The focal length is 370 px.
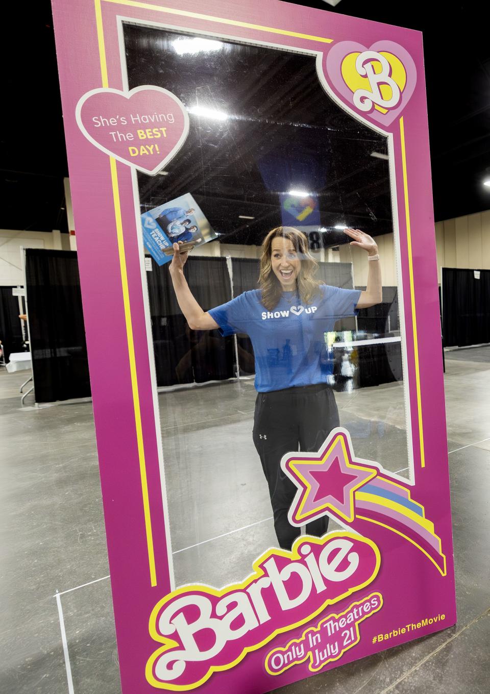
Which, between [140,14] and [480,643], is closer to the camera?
[140,14]

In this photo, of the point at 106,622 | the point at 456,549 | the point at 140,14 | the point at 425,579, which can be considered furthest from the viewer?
the point at 456,549

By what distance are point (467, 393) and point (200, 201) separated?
16.7 feet

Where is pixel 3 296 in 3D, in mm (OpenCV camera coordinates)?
(-7773, -1617, 12055)

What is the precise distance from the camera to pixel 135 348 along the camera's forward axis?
875mm

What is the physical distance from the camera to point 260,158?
964 mm

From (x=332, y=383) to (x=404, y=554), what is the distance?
602mm

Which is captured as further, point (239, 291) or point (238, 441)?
point (238, 441)

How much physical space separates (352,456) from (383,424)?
0.50 feet

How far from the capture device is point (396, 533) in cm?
115

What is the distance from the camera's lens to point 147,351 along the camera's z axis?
2.90ft

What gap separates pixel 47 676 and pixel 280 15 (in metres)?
2.06

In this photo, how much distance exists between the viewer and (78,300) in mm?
5676

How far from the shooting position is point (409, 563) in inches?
46.3

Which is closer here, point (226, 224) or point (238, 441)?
point (226, 224)

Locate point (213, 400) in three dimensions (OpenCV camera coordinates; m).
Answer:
(-0.24, 0.40, 2.82)

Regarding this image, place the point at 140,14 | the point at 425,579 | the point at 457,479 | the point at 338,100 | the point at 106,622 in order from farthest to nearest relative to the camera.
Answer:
the point at 457,479, the point at 106,622, the point at 425,579, the point at 338,100, the point at 140,14

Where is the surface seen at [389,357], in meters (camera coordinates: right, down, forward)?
(0.43, 0.03, 1.12)

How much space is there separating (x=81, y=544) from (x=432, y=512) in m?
1.73

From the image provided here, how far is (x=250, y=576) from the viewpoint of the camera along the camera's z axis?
1014 millimetres

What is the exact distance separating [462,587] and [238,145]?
1.80 metres

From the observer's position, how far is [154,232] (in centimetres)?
88

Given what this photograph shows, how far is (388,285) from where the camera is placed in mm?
1066
